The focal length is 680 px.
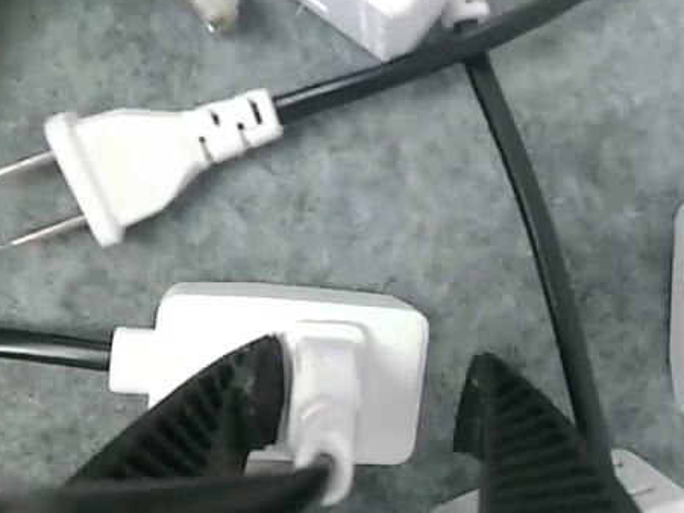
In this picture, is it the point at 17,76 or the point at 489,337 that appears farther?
the point at 489,337

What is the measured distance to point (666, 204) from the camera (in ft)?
0.49

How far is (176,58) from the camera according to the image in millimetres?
131

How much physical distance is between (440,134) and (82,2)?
0.07 m

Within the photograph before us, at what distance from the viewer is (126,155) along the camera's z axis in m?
0.13

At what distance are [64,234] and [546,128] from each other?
100mm

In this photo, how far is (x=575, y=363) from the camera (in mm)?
141

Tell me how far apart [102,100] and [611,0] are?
10.3 cm

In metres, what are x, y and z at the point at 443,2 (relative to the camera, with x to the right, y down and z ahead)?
(0.019, -0.048, 0.129)

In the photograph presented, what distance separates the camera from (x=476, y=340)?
15.2 cm

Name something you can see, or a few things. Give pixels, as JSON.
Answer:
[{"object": "black rubber cables", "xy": [527, 220]}]

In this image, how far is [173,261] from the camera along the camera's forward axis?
13.9 centimetres

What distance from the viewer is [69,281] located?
137 mm

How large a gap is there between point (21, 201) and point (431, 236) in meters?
0.08

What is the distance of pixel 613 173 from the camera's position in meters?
0.15

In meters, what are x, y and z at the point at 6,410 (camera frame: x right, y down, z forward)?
(-0.069, 0.032, 0.142)

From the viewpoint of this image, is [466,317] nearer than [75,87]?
No

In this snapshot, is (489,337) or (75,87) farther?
(489,337)
